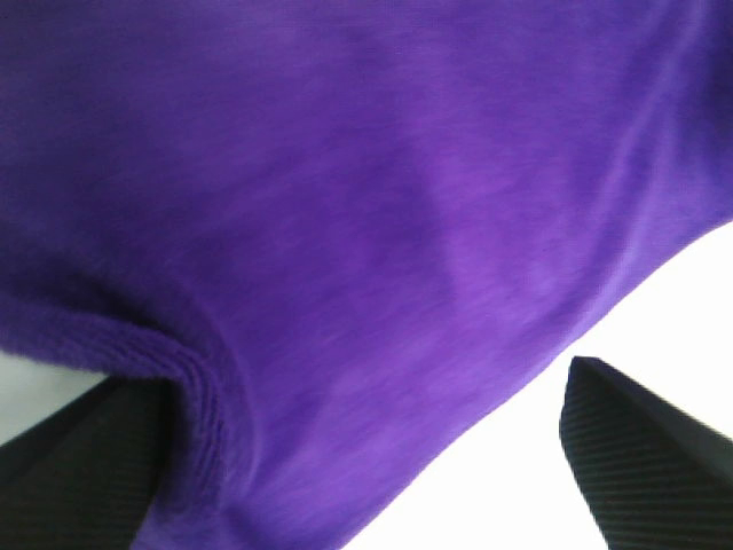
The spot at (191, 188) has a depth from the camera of 0.109m.
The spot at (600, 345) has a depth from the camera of 0.198m.
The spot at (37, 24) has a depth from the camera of 0.091m.
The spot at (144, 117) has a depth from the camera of 0.102m.
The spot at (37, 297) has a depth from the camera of 0.098m.
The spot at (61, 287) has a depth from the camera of 0.099m.
